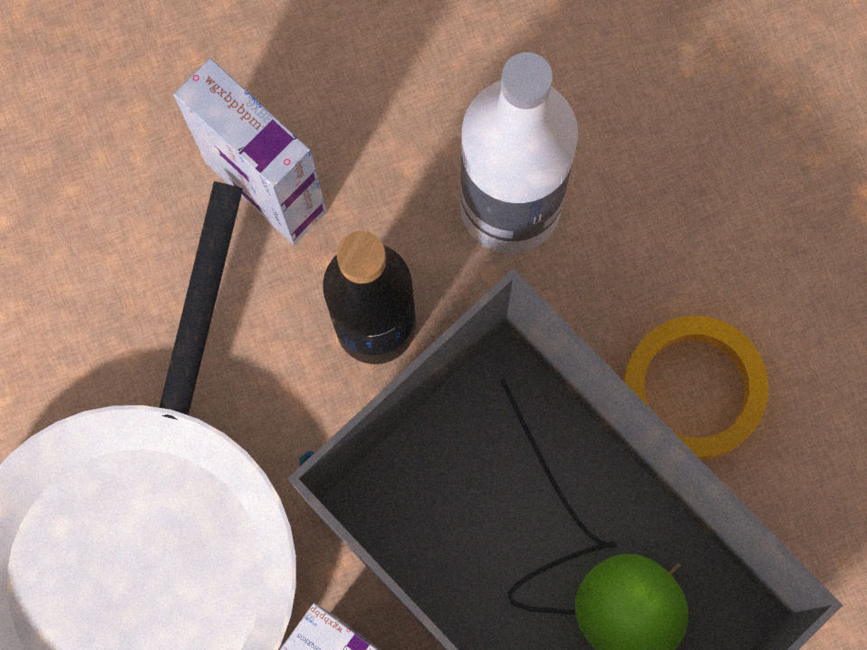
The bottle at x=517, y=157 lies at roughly 1.2 metres from the camera.
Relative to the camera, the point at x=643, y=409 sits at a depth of 1.2 metres.
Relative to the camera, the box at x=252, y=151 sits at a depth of 1.2 metres.
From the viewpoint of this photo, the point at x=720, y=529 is 1.3 metres away.
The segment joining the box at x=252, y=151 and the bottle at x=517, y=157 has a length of 0.2 metres.
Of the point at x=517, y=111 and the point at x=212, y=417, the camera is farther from the point at x=212, y=417.
